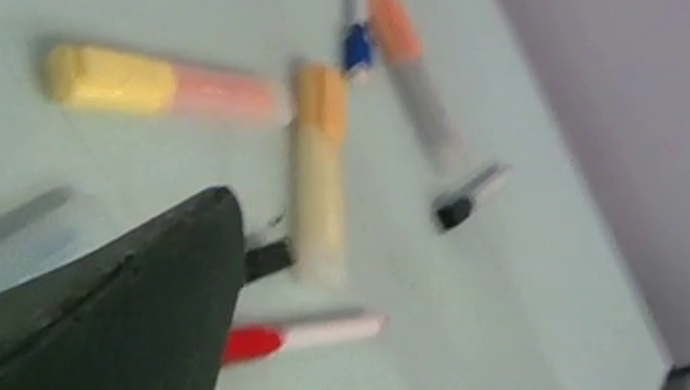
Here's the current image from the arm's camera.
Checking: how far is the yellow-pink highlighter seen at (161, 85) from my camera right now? Approx. 0.347 m
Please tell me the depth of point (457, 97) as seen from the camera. Approx. 0.572 m
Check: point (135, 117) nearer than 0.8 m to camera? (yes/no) Yes
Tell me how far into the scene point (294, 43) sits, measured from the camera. Approx. 0.451 m
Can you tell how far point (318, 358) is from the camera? Approx. 0.386 m
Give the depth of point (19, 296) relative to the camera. Approx. 0.105 m
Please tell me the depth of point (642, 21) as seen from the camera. Approx. 0.682 m
